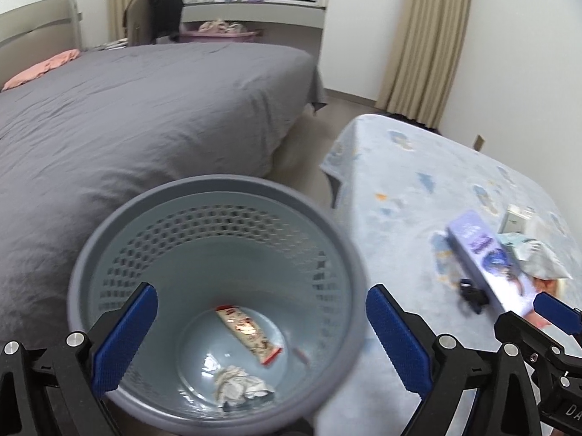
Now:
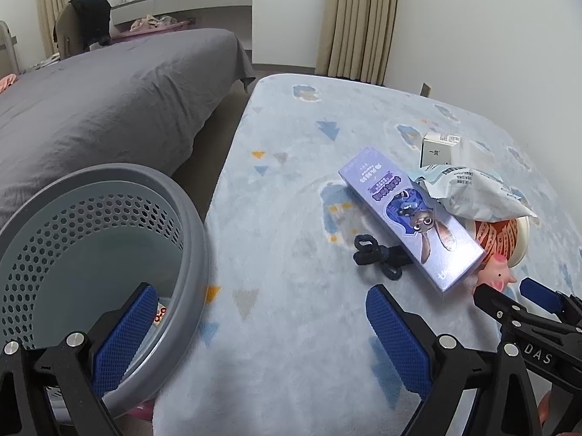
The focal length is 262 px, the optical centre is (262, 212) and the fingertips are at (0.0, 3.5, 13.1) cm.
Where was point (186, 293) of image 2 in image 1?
[363, 313]
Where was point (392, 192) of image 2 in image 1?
[486, 249]
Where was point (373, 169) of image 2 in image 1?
[473, 229]
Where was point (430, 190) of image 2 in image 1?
[515, 254]
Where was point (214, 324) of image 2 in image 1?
[372, 339]
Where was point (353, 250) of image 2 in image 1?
[457, 289]
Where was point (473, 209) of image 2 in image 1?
[535, 269]
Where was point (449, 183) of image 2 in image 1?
[527, 250]
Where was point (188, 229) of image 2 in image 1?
[355, 256]
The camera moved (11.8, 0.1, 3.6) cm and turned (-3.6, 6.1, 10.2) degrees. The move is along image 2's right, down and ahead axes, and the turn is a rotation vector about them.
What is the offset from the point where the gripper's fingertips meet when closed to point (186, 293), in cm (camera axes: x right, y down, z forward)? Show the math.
In image 1: (363, 313)
Lens distortion: too large to triangulate
Depth by eye ~ 15.7 cm
Right of the camera ~ -4.8 cm
Down from the camera ~ 5.2 cm
Offset = (right, down, depth) - fingertips = (-4.8, 5.2, 15.7) - (0.0, 3.5, 13.1) = (-4.8, 1.7, 2.6) cm
Between the fingers? no
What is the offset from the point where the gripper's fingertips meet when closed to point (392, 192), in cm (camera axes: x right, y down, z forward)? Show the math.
In image 1: (486, 249)
Lens distortion: too large to triangulate
Depth by eye ~ 19.9 cm
Right of the camera ~ 10.8 cm
Down from the camera ~ -1.7 cm
Offset = (right, down, depth) - fingertips = (10.8, -1.7, 19.9) - (0.0, 3.5, 13.1) = (10.8, -5.2, 6.8) cm
Between the fingers? no
